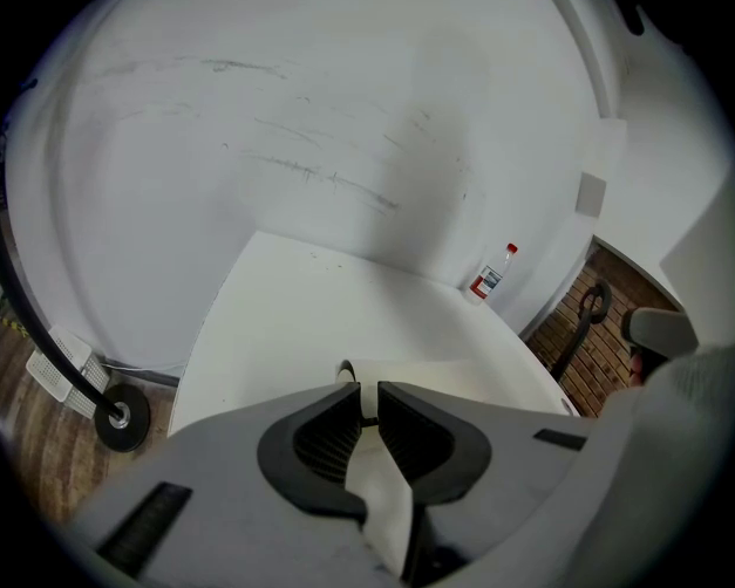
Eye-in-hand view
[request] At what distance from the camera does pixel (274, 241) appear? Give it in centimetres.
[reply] 30.8 centimetres.
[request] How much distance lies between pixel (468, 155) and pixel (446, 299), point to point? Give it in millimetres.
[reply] About 387 millimetres, straight-line.
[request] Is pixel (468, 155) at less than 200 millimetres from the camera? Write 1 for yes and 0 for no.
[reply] 0
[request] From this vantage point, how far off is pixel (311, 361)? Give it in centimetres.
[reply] Roughly 16.1 centimetres from the viewpoint.
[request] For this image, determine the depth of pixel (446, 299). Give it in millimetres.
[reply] 465 millimetres, roughly.
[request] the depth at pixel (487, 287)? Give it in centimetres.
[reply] Looks like 49.9 centimetres.
